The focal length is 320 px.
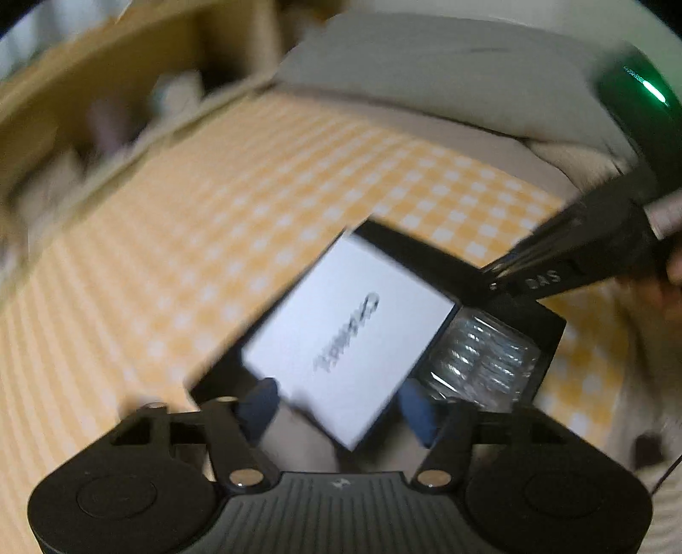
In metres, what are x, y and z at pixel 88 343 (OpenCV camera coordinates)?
(-0.280, 0.037, 0.270)

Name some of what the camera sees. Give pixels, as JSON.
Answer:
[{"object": "clear plastic tray", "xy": [482, 362]}]

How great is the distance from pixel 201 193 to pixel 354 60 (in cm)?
39.6

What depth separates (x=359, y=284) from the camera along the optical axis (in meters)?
0.193

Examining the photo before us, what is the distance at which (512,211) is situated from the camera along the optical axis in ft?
1.059

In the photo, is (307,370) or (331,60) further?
(331,60)

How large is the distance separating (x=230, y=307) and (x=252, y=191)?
17.3 centimetres

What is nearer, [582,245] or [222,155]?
[582,245]

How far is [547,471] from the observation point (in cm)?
5.4

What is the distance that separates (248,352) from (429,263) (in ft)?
0.481

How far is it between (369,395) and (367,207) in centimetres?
23.7

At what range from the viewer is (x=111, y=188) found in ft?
1.399

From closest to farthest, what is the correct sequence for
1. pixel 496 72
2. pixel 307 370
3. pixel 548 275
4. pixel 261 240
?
pixel 548 275, pixel 307 370, pixel 261 240, pixel 496 72

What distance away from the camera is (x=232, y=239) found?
334 millimetres

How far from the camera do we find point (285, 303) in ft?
0.623

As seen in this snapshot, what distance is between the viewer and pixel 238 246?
328 millimetres

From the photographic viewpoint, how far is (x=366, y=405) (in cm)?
16.8

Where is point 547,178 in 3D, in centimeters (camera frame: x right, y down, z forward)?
(30.8, -19.7, 36.8)
